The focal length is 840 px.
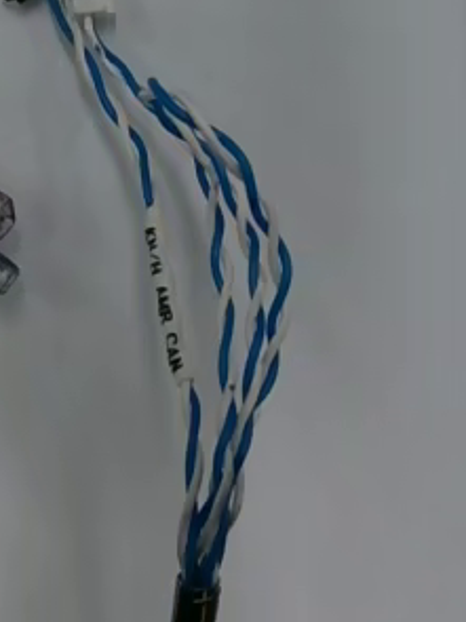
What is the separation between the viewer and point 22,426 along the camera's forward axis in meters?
0.13

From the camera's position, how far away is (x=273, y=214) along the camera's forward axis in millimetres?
125

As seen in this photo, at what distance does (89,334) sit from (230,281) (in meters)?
0.02

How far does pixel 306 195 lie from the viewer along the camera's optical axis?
125mm

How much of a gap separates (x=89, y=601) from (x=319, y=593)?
3.9cm

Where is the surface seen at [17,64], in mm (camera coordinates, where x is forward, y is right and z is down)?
(119, -31, -35)

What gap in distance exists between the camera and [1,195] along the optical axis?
0.11m

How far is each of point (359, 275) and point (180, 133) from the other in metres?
0.03

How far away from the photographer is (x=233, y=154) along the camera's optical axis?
0.12 meters

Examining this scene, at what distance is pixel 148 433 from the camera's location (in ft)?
0.43

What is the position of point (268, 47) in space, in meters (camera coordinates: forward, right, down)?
(0.120, 0.005, -0.037)

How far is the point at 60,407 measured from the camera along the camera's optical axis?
13.0cm

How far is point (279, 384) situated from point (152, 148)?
41mm

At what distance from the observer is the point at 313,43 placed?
0.394 ft

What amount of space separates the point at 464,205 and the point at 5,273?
0.07 meters

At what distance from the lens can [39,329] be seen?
0.13m

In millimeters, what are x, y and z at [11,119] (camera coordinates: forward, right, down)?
(120, -32, -28)
